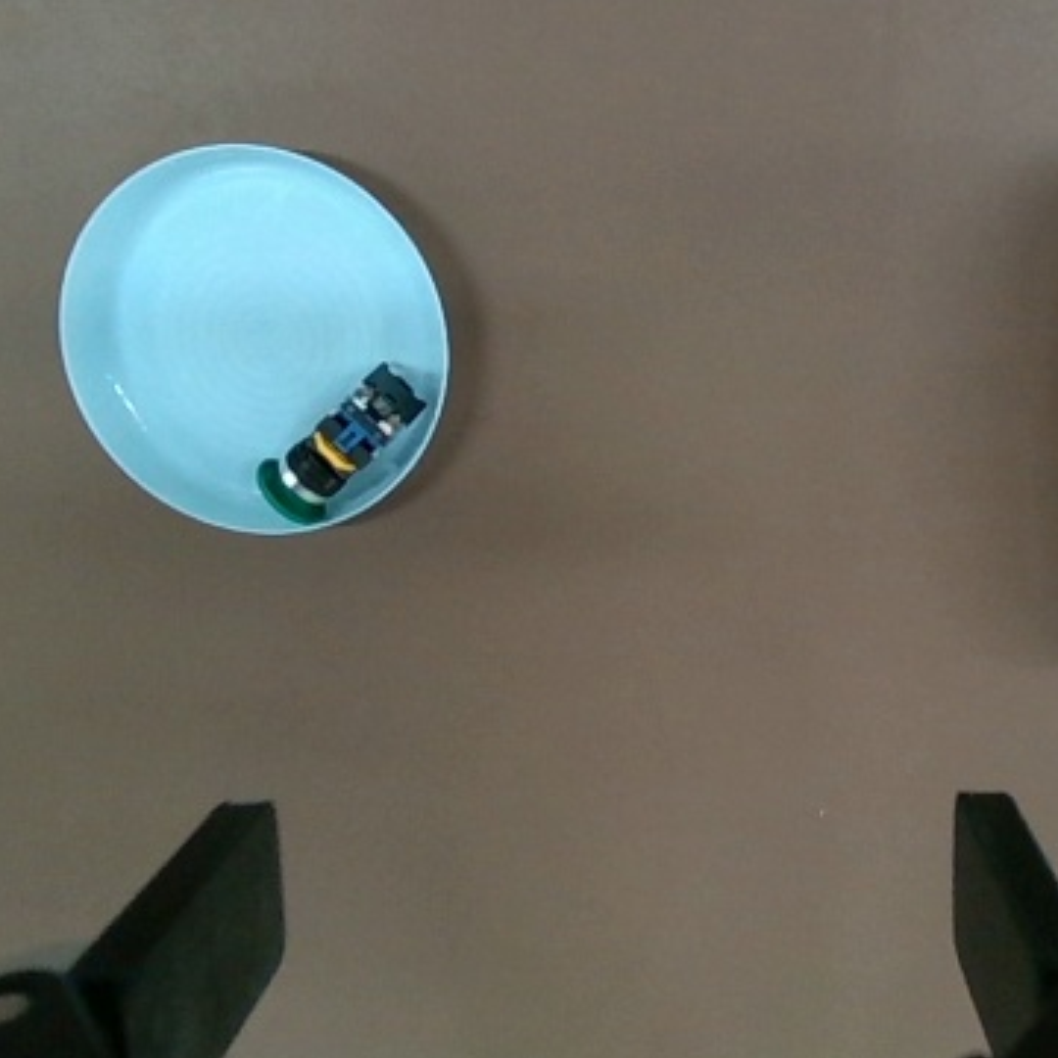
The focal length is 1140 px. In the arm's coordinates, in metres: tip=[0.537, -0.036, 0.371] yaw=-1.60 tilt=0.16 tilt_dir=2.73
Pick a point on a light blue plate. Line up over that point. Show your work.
Light blue plate: pixel (239, 283)
Where the gripper would land: (724, 325)
Error right in the picture ≈ -0.231 m
Error up in the picture ≈ 0.022 m
Picture right, in the arm's axes = (cos(yaw), sin(yaw)) = (cos(-1.60), sin(-1.60)) = (-0.029, -1.000)
Picture up, in the arm's axes = (-sin(yaw), cos(yaw)) = (1.000, -0.029)
Move = error right · picture right + error up · picture up = -0.231 · (-0.029, -1.000) + 0.022 · (1.000, -0.029) = (0.029, 0.230) m
New position = tip + move = (0.537, -0.036) + (0.029, 0.230) = (0.566, 0.194) m
Distance to move = √(0.029² + 0.230²) = 0.232 m
Lined up before moving (within 0.02 m)? 0.232 ≥ 0.02, so no
